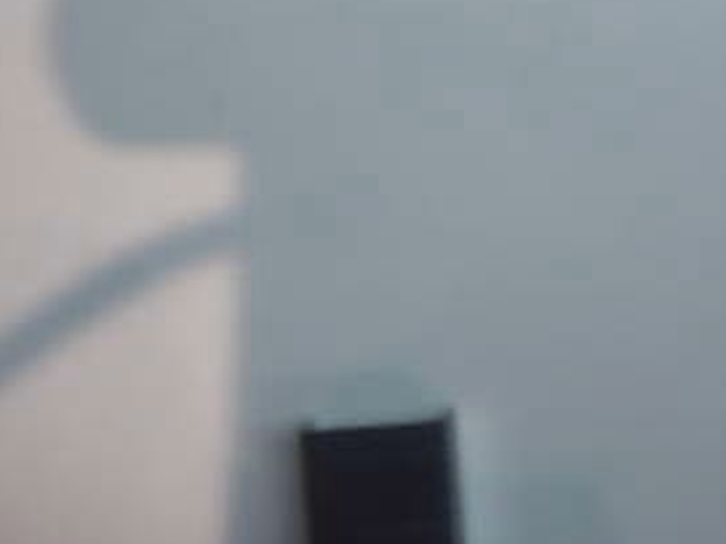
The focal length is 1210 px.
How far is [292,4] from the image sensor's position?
0.098m

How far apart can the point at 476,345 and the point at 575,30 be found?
0.027m

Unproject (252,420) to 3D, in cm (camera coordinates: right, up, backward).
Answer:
(-0.9, -1.2, -10.2)

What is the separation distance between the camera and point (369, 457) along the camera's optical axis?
9.7 cm

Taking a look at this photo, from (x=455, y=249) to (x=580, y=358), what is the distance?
0.044ft

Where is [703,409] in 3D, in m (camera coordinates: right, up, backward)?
(0.027, -0.011, -0.097)

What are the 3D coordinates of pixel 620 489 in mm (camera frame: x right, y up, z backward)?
(21, -18, -99)

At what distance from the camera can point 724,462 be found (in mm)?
97

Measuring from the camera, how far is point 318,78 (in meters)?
0.098

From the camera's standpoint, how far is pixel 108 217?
102mm

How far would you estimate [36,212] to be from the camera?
102mm

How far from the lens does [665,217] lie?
96 millimetres

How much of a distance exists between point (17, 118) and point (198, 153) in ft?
0.049

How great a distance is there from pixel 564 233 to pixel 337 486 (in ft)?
0.088

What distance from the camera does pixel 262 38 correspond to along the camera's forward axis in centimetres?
9.9

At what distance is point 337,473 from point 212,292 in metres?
0.018

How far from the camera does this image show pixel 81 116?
10.1 cm
